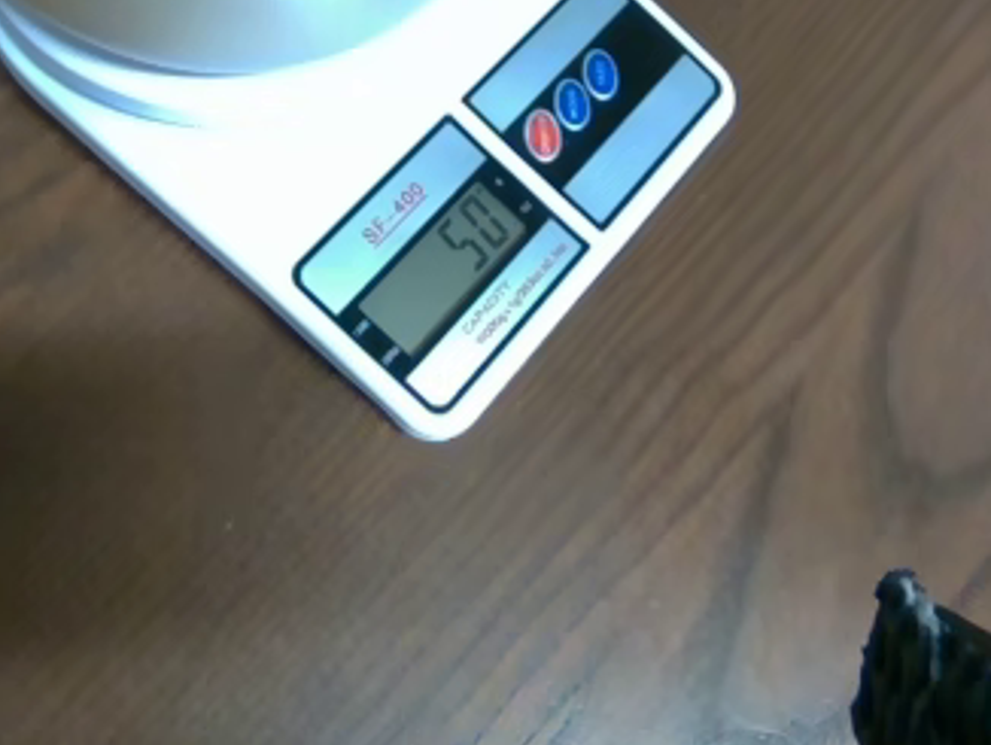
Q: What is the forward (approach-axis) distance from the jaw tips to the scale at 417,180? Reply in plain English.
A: Looking down the gripper's axis, the fingertips are behind the scale at 417,180 by 7.5in.
